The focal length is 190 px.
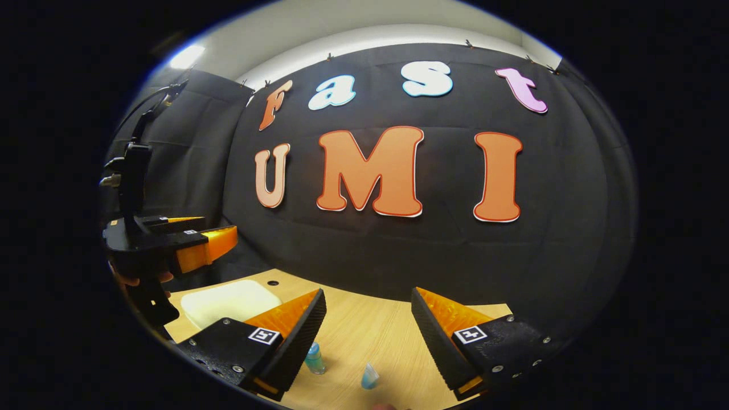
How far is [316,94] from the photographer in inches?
23.52

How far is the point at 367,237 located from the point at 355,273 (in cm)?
16.6

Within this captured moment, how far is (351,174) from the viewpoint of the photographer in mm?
551

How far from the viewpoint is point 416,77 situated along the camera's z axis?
44.5 cm

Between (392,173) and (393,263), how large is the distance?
1.031 ft

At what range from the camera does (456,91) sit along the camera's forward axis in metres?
0.404

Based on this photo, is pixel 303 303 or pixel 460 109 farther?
pixel 460 109

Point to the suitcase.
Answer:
(230,302)

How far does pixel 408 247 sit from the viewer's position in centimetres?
52.4

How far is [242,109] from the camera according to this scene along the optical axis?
0.845 metres

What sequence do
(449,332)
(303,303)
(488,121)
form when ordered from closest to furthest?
(449,332)
(303,303)
(488,121)

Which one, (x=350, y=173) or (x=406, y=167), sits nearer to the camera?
(x=406, y=167)

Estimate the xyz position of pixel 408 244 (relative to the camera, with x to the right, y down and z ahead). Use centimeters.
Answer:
(12.4, 11.3, 52.2)

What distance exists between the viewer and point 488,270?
0.446 meters

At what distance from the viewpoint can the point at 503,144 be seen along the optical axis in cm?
38.3

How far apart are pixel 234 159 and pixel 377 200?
0.883 metres

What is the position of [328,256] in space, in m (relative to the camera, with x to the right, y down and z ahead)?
(-0.139, 0.188, 0.633)

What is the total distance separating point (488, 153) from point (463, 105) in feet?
0.604
